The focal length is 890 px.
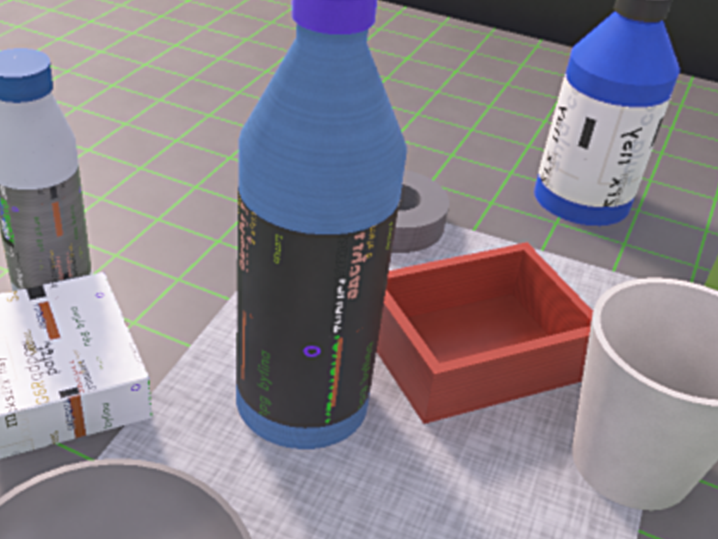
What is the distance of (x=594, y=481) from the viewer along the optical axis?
41.3cm

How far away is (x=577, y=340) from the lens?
44.8 cm

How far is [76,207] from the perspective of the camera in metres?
0.448

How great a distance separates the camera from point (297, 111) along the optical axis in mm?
323

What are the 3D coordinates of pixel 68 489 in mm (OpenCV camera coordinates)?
(-122, 92, 360)

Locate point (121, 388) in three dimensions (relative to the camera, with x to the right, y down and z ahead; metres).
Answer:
(-0.109, 0.055, 0.400)

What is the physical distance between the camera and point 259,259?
35.8 centimetres

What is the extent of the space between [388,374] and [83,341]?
0.156 metres

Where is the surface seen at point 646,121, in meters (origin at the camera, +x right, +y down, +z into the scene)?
(0.171, -0.088, 0.550)

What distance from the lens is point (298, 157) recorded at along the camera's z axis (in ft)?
1.068

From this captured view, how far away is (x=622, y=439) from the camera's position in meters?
0.384

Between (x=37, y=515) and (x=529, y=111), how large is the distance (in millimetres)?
502

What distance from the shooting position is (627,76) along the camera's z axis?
53.3cm

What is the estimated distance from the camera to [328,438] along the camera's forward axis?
0.415 m
